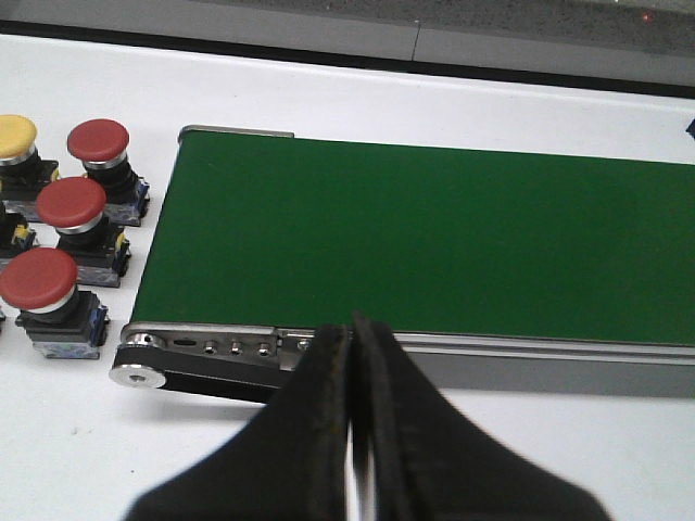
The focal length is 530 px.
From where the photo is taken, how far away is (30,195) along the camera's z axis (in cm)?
37.2

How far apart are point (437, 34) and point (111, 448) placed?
443 millimetres

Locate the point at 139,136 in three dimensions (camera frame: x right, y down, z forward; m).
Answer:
(-0.179, -0.086, 0.459)

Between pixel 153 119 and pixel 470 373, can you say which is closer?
pixel 470 373

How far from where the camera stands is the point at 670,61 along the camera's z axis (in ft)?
1.786

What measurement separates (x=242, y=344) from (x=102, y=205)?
12.4cm

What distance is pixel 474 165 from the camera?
0.377 m

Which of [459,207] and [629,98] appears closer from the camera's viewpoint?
[459,207]

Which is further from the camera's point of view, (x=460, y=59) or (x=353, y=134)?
(x=460, y=59)

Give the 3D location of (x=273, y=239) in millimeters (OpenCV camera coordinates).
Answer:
(-46, 2, 322)

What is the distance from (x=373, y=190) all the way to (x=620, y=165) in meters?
0.187

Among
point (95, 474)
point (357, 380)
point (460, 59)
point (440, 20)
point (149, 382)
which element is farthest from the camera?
point (460, 59)

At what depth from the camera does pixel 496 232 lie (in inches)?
13.41

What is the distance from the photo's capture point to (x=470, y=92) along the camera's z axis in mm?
541

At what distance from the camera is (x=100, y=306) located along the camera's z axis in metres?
0.338

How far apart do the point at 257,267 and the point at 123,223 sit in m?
0.149

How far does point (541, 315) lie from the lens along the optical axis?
0.306 metres

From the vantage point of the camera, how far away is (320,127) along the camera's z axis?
1.603 feet

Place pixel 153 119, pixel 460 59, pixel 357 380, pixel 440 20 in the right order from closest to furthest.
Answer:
pixel 357 380, pixel 153 119, pixel 440 20, pixel 460 59

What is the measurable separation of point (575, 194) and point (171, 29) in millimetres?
409

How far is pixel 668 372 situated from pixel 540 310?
128 millimetres

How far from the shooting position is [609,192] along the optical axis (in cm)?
37.3

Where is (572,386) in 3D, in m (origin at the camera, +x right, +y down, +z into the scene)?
(0.148, 0.099, 0.354)
